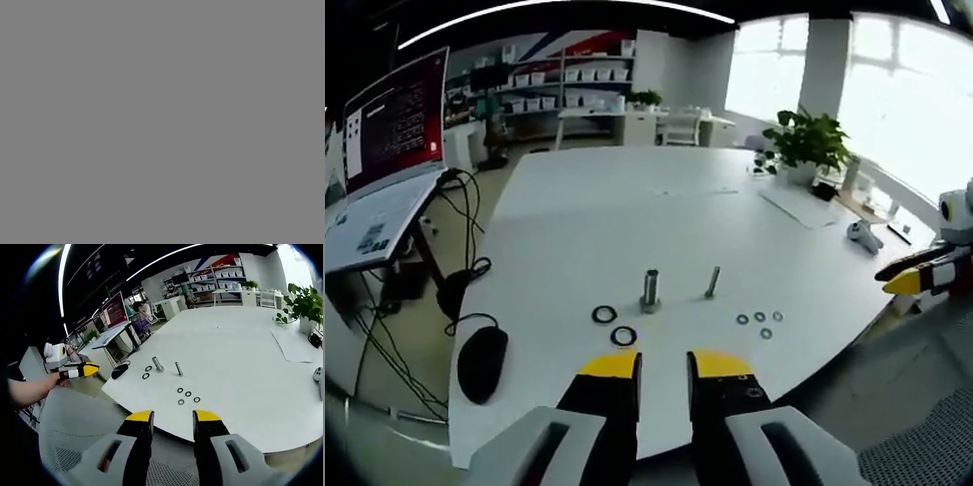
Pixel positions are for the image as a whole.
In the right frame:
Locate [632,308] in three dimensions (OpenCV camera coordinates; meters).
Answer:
(-0.024, 0.099, 0.359)

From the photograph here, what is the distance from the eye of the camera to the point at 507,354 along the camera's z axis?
0.872ft

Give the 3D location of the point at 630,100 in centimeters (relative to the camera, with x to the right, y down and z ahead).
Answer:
(-33.5, -244.4, 374.1)

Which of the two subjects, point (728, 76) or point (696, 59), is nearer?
point (728, 76)

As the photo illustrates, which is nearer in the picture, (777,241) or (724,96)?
(777,241)

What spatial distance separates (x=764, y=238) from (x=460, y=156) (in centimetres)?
393.5

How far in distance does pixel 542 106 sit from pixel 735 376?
16.692 feet

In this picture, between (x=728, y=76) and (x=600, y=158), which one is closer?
(x=600, y=158)

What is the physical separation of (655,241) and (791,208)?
524 mm

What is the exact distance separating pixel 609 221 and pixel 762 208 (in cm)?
46.4

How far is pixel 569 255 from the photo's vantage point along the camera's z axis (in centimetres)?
45.2

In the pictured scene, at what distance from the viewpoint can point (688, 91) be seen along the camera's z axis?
482.4 cm

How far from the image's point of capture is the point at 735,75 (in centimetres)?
355.7

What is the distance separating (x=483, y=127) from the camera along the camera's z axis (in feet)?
10.218

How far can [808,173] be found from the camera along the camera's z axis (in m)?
0.936

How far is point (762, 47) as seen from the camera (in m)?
2.797

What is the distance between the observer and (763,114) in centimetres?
324.7
